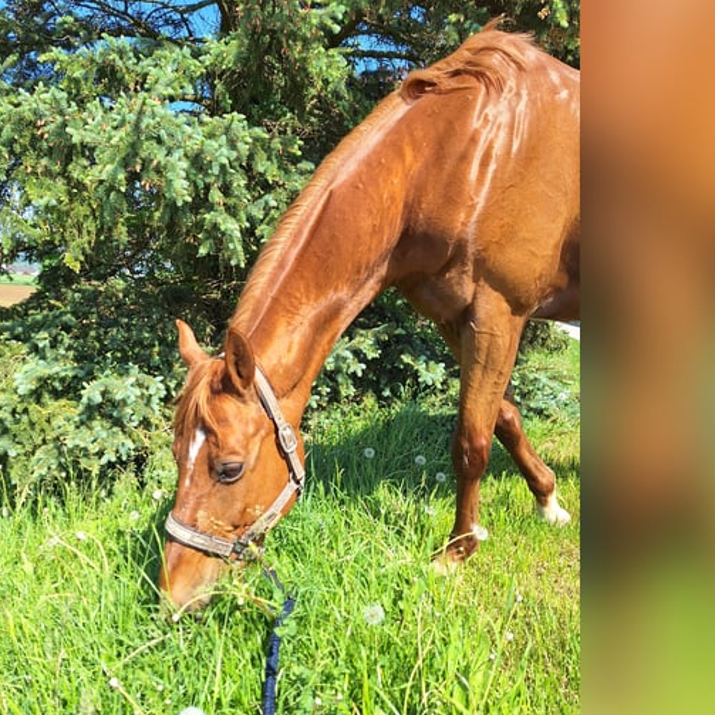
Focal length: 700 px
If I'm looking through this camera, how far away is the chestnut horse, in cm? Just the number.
171
